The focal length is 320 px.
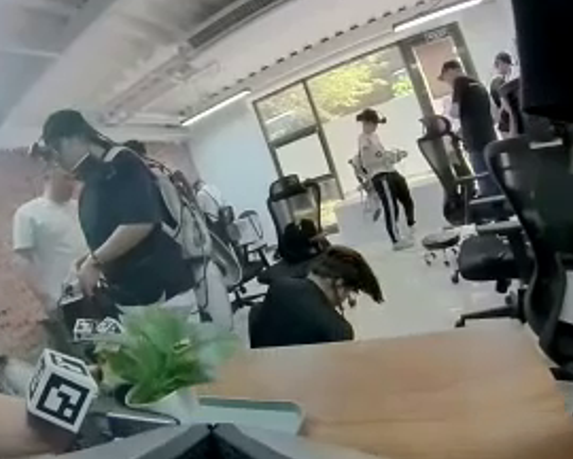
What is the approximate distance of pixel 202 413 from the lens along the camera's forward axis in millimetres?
465

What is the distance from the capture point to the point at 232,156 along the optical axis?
17.671 feet

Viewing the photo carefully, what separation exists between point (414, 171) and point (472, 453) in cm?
515.0

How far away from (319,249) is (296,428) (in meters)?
2.15

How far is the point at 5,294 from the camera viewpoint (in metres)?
2.19

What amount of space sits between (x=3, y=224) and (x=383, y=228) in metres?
4.27

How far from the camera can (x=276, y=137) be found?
543.2 centimetres

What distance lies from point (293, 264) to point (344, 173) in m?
3.16

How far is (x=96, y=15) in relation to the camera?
1.90 m

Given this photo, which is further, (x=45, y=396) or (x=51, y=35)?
(x=51, y=35)

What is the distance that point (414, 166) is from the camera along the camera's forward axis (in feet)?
16.39

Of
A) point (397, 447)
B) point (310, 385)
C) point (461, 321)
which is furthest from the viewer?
point (461, 321)

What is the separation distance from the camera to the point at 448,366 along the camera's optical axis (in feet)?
1.51

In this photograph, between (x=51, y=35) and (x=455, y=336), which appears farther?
(x=51, y=35)

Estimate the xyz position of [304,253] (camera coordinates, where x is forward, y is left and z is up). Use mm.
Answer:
(2568, -146, -191)

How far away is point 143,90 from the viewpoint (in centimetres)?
352.5

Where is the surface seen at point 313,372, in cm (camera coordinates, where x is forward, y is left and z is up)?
(53.8, -5.3, -25.0)

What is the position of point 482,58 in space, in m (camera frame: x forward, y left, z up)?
(4.231, -2.856, 2.449)

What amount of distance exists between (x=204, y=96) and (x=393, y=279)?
13.621ft

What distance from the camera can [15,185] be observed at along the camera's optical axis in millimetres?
2566

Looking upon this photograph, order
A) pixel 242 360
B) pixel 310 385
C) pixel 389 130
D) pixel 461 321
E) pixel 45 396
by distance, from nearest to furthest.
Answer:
pixel 45 396, pixel 310 385, pixel 242 360, pixel 461 321, pixel 389 130

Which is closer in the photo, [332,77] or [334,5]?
[334,5]

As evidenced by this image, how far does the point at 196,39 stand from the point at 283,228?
1.94 m
